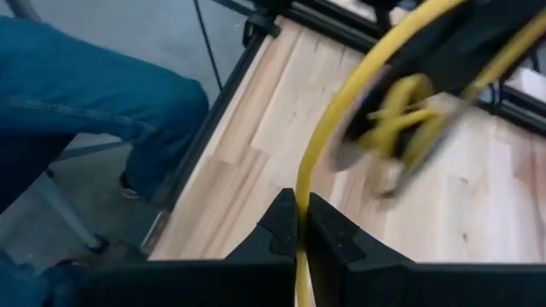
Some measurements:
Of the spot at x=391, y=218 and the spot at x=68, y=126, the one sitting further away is the spot at x=68, y=126.
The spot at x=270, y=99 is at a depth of 432 mm.
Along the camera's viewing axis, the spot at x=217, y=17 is 1499 mm out.
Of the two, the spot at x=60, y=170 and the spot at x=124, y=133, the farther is the spot at x=60, y=170.
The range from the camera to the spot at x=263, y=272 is 35 mm.
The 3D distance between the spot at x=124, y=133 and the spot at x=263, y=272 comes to 582 mm.
